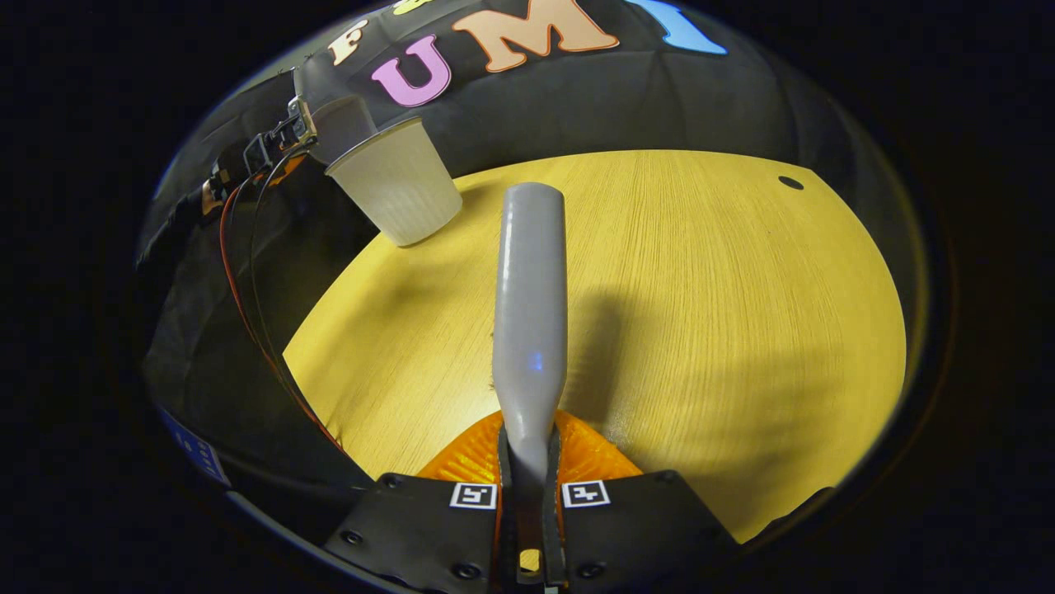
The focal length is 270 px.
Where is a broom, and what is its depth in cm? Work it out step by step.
Pixel: (529, 313)
Opposite edges: (494, 333), (566, 336)
Size in the image = sqrt((566 - 494)^2 + (336 - 333)^2) = 72 px
Physical size ≈ 2.9 cm
Depth = focal length * physical size / size in the image = 270 * 2.9 / 72 = 10.9 cm
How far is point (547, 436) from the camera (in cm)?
10.2
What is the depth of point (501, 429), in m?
0.109
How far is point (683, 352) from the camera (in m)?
0.155
